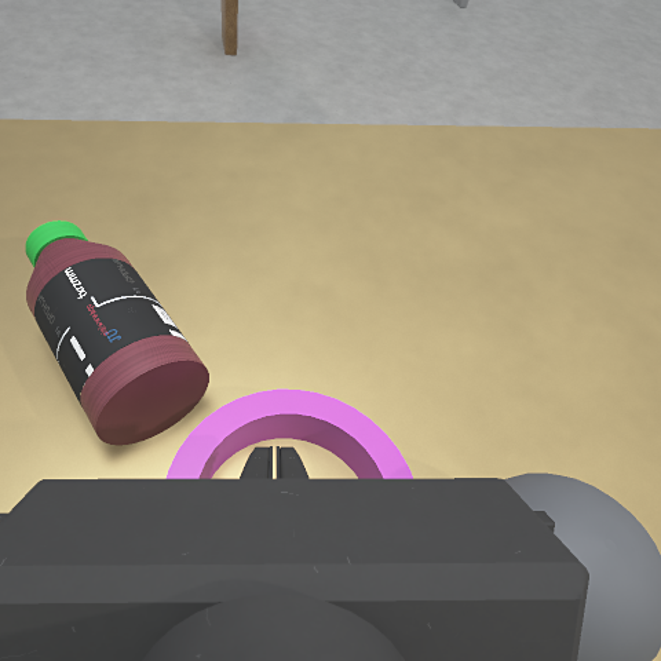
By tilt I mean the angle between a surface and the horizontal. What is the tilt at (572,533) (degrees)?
21 deg
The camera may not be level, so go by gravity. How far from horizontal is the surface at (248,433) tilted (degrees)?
90 deg
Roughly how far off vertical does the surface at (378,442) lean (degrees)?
90 deg
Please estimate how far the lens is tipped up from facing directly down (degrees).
40 deg
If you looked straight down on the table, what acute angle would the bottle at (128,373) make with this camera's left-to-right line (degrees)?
51 deg
